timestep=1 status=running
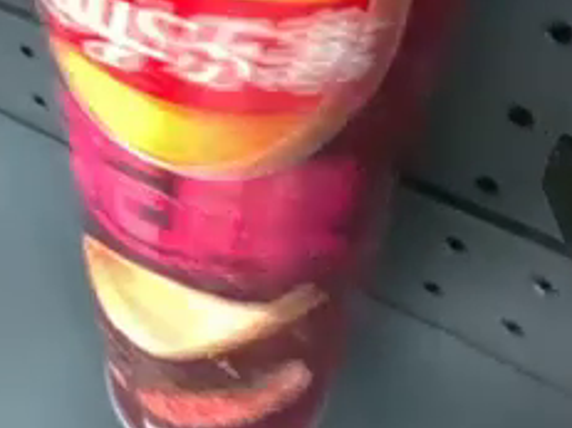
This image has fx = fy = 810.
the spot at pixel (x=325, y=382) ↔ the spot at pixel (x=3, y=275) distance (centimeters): 12
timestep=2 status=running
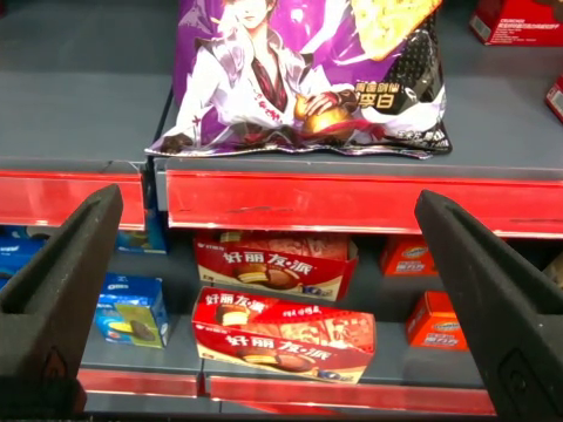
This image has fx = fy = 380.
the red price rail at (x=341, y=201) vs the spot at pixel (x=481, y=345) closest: spot at pixel (x=481, y=345)
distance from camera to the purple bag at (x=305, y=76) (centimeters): 21
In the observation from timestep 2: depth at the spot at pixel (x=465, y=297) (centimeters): 10
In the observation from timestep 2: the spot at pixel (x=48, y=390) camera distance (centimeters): 6
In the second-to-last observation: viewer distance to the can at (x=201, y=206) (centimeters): 13
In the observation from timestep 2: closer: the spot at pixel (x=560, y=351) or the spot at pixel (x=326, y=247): spot at pixel (x=560, y=351)
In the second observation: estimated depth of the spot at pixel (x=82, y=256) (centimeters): 9
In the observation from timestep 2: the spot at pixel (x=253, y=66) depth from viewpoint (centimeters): 21
